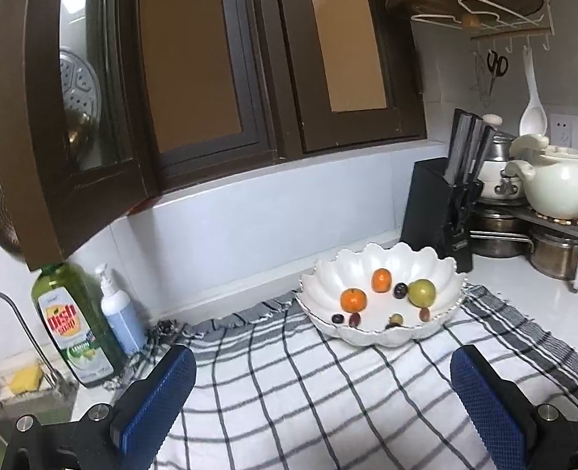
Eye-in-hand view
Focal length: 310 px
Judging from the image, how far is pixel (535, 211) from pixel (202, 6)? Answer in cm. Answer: A straight line from pixel (535, 211) to pixel (202, 6) would be 86.9 centimeters long.
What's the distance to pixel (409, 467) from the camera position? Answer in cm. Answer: In camera coordinates, pixel (409, 467) has a depth of 23.6 centimeters.
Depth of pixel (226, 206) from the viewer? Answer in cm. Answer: Pixel (226, 206) is at a depth of 56.9 centimeters.
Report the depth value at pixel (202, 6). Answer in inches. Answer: The distance between the lens and pixel (202, 6) is 22.5 inches.
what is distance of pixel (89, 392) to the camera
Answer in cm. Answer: Measured from the camera, pixel (89, 392) is 42.8 centimeters away.
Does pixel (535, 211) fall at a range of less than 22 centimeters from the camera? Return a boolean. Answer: False
